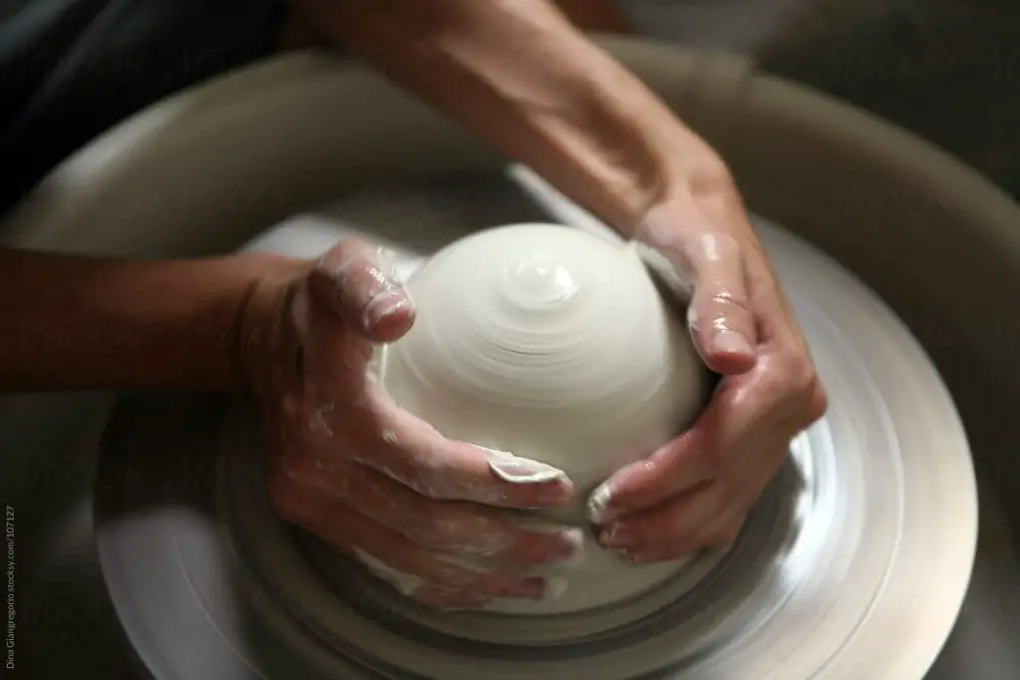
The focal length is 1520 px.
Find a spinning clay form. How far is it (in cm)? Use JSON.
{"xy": [551, 374], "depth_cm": 65.0}
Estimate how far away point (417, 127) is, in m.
0.917
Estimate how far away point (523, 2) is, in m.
0.837
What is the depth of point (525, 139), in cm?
82.3
